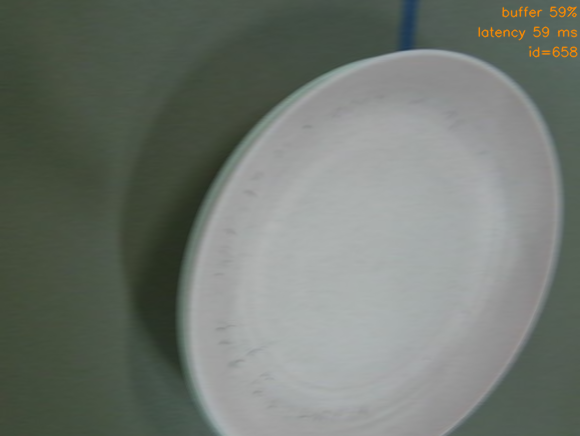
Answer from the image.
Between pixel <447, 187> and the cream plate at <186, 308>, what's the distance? Looks like 6.3 in.
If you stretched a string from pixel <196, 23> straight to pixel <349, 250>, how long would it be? About 5.3 in.
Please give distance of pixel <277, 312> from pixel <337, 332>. About 1.6 in, straight-line.
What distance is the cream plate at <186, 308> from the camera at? It's about 8.5 in away.
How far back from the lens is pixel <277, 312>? It's about 10.2 in away.
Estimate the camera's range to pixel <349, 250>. I'd say 10.6 in.
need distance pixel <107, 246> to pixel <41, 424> 3.4 in
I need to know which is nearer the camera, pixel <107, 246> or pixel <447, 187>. Going with pixel <107, 246>.
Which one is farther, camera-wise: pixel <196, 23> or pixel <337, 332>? Pixel <337, 332>, it's more distant.
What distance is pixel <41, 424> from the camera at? 9.1 in or so.
